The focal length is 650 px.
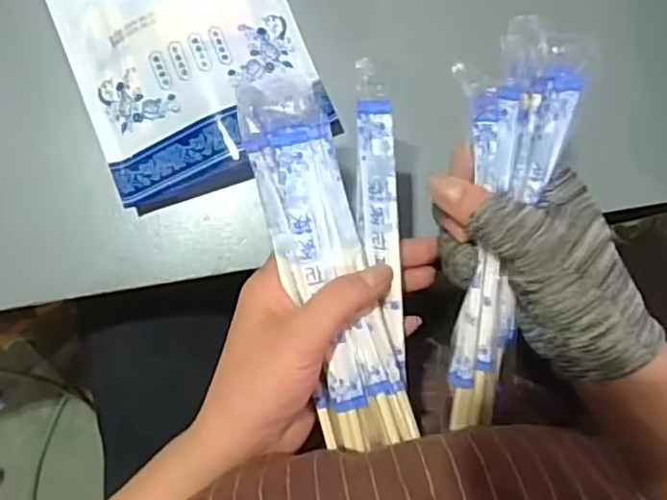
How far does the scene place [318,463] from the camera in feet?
0.947

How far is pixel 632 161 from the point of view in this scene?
44.3 centimetres

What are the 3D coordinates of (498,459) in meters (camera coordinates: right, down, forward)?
(0.070, 0.089, 0.276)

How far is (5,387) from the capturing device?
933mm

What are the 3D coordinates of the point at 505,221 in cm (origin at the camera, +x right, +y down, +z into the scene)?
(7.9, -1.3, 29.6)

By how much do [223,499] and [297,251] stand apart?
4.65 inches

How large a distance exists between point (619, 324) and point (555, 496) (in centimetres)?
8.8

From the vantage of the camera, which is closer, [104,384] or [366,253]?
[366,253]

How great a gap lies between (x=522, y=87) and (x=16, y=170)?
1.441ft

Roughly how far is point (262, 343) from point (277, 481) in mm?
67

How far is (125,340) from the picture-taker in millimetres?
508

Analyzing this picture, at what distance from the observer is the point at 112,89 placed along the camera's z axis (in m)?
0.394

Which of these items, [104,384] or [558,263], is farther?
[104,384]

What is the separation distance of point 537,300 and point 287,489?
14.2 cm

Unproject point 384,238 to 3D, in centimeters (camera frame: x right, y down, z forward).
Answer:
(2.6, -0.6, 33.2)

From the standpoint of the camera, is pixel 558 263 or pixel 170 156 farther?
pixel 170 156

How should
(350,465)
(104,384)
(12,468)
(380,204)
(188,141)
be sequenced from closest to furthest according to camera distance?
(350,465), (380,204), (188,141), (104,384), (12,468)

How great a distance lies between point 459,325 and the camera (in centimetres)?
34.1

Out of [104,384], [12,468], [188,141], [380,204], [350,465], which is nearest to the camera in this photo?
[350,465]

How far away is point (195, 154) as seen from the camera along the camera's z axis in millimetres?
384

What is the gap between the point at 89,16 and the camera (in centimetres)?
39.6

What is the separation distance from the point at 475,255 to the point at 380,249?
4.8cm

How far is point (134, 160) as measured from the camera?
39.1 centimetres
